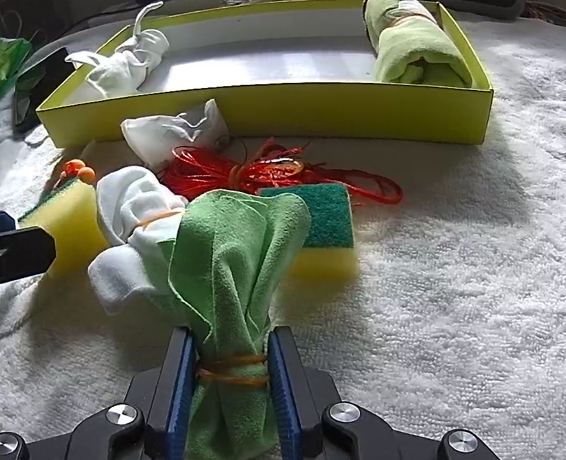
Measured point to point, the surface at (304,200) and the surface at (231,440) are 84 millimetres apart.
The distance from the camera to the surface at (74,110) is 212 millimetres.
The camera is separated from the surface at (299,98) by 188 millimetres.
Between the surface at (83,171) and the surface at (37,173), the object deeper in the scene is the surface at (37,173).
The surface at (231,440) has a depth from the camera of 104 millimetres.
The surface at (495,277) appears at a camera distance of 140 millimetres.
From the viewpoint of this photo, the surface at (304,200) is 139 millimetres away.
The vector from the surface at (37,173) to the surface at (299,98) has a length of 186 millimetres.
